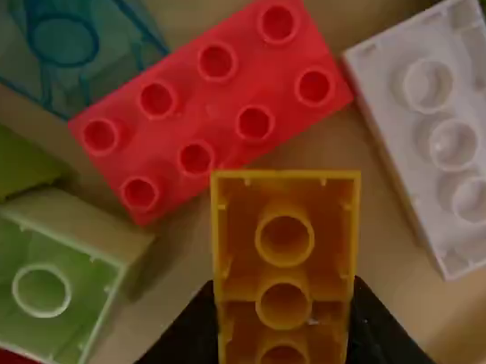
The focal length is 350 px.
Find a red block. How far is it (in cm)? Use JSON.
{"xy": [210, 102], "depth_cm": 8.3}
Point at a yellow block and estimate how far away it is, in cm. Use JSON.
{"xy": [286, 263], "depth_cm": 7.9}
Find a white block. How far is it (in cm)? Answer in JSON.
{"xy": [452, 136], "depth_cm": 8.4}
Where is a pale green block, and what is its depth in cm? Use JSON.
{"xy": [56, 274], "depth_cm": 7.7}
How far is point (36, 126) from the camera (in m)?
0.093
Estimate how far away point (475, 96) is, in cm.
8.2
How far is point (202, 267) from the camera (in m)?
0.101
